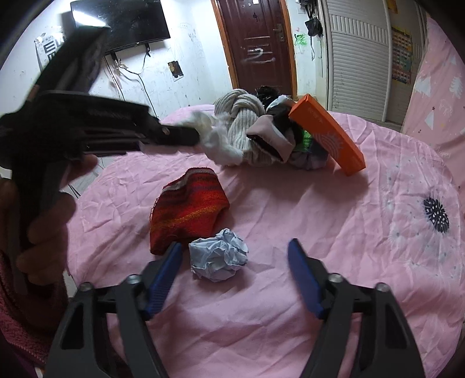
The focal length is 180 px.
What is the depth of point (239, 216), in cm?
15.2
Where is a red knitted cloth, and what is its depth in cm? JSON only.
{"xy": [189, 209], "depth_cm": 13.6}
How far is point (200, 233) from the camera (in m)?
0.125
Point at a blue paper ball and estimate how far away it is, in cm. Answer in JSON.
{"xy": [218, 254], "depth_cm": 10.7}
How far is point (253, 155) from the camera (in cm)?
16.4
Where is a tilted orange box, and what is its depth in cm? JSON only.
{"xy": [328, 137], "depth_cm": 13.9}
